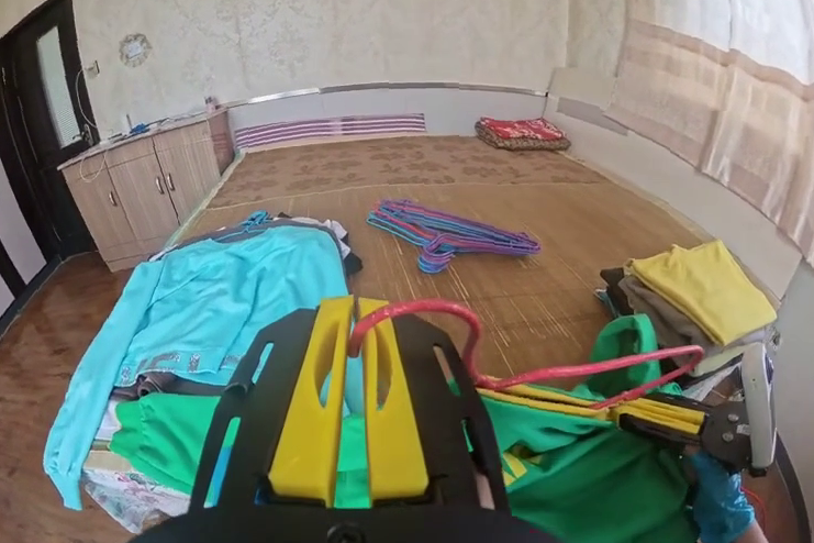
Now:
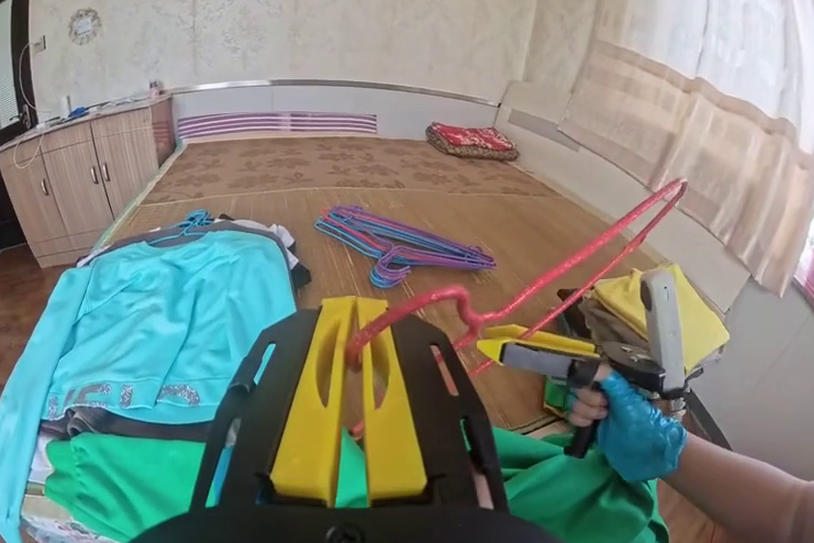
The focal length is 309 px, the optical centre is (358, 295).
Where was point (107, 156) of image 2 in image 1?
[170, 167]
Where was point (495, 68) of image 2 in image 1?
[538, 58]
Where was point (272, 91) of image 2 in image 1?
[323, 99]
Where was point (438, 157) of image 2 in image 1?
[488, 151]
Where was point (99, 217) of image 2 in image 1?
[166, 223]
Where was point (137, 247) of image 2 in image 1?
[205, 244]
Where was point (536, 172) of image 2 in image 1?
[587, 160]
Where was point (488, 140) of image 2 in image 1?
[537, 130]
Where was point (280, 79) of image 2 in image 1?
[329, 86]
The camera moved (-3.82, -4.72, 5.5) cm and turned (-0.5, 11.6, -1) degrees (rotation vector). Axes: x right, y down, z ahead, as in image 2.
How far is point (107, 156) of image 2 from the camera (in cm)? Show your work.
In image 1: (170, 167)
Lens distortion: too large to triangulate
Estimated depth ≈ 138.2 cm
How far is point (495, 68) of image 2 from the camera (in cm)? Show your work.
In image 1: (538, 58)
Lens distortion: too large to triangulate
Estimated depth ≈ 202.4 cm
